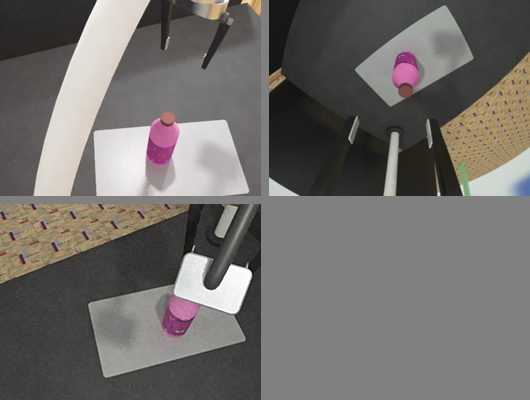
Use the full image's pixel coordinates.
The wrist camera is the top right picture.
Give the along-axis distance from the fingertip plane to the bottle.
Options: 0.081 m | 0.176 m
0.176 m
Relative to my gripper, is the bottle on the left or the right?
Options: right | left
right
